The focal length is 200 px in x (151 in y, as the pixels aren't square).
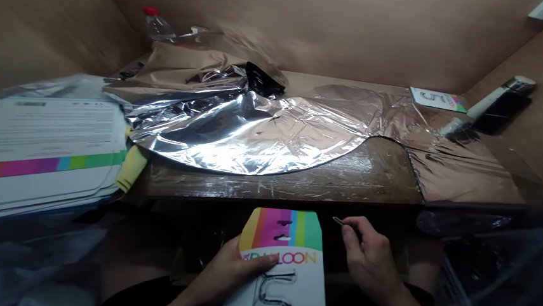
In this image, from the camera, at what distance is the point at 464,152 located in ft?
1.450

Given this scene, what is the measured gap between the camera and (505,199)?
35.9 centimetres

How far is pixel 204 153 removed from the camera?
45.3 centimetres

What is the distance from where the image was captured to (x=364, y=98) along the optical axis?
58.5 cm

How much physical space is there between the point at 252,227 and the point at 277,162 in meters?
0.162

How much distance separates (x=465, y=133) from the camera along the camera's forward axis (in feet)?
1.613

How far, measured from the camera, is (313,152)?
45.1 centimetres

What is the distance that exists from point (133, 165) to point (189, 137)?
10.8cm

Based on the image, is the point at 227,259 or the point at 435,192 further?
the point at 435,192

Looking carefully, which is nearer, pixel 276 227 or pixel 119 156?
pixel 276 227

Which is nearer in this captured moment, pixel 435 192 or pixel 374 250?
pixel 374 250

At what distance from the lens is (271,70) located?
658 millimetres

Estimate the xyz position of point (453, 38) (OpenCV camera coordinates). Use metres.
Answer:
(0.552, -0.472, 0.468)

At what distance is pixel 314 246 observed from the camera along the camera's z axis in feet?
1.152

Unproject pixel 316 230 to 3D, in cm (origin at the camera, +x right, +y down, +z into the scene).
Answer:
(8.4, 19.0, 37.4)

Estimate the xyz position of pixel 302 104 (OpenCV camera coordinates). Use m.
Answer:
(0.088, -0.182, 0.554)

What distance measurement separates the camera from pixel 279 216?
38.7 cm

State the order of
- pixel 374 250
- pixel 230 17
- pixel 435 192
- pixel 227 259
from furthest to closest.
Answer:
pixel 230 17
pixel 435 192
pixel 227 259
pixel 374 250

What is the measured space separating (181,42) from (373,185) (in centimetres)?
66.4

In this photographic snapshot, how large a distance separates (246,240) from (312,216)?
12.4 centimetres

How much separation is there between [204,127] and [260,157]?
0.479ft

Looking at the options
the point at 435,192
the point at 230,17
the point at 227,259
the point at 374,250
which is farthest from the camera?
the point at 230,17

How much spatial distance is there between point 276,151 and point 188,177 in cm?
17.4
